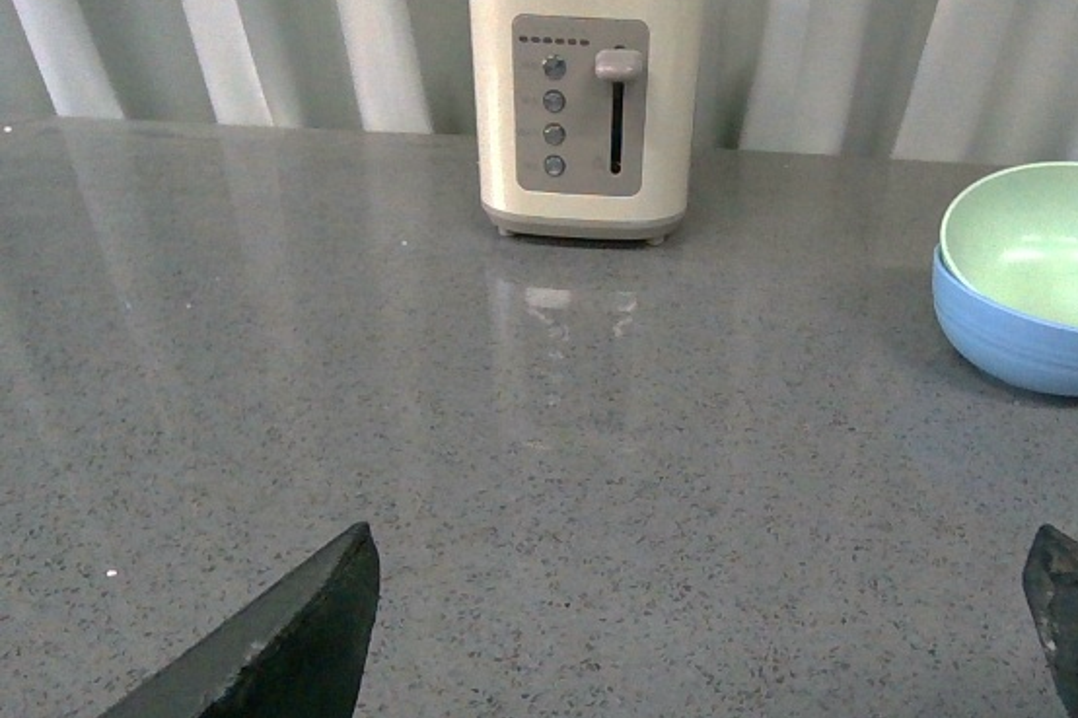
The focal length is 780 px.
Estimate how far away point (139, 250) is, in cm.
53.7
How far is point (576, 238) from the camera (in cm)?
56.4
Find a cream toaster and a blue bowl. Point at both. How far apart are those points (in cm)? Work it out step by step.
Cream toaster: pixel (586, 26), depth ≈ 46.3 cm
Blue bowl: pixel (1032, 353), depth ≈ 37.6 cm
Gap in the image plane ≈ 29.8 cm
Depth gap = 46.3 − 37.6 = 8.7 cm
Distance = √(gap in the image plane² + depth gap²) = √(29.8² + 8.7²) = 31.0 cm
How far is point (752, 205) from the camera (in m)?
0.655
